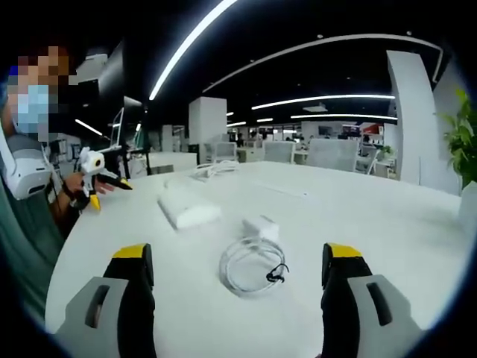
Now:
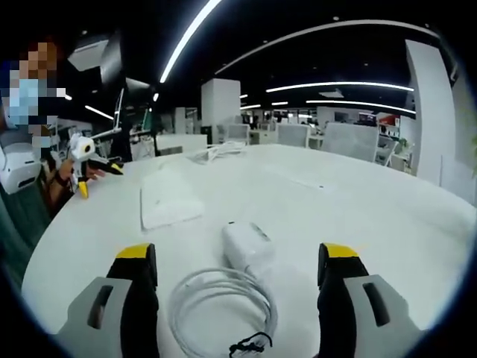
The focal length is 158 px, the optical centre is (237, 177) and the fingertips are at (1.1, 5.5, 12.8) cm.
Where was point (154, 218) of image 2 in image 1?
[185, 220]
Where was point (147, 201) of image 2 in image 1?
[175, 208]
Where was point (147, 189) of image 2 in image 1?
[169, 199]
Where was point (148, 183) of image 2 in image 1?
[167, 195]
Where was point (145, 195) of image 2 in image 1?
[169, 204]
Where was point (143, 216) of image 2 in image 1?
[174, 219]
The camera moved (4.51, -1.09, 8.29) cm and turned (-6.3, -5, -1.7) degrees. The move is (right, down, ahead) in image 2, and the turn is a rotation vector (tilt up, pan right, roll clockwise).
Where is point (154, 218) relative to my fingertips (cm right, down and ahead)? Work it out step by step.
Match in image 1: (185, 220)
Lens distortion: too large to triangulate
Depth ≈ 19.1 cm
Right of the camera ≈ -11.4 cm
Down from the camera ≈ 5.6 cm
From the fingertips = (right, down, depth) − fingertips = (-11.4, 5.6, 19.1) − (1.1, 5.5, 12.8) = (-12.5, 0.1, 6.3) cm
Between the fingers? no
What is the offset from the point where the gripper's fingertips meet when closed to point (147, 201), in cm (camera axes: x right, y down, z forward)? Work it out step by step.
Match in image 1: (175, 208)
Lens distortion: too large to triangulate
Depth ≈ 21.6 cm
Right of the camera ≈ -13.9 cm
Down from the camera ≈ 3.7 cm
From the fingertips = (right, down, depth) − fingertips = (-13.9, 3.7, 21.6) − (1.1, 5.5, 12.8) = (-15.0, -1.8, 8.8) cm
Between the fingers? no
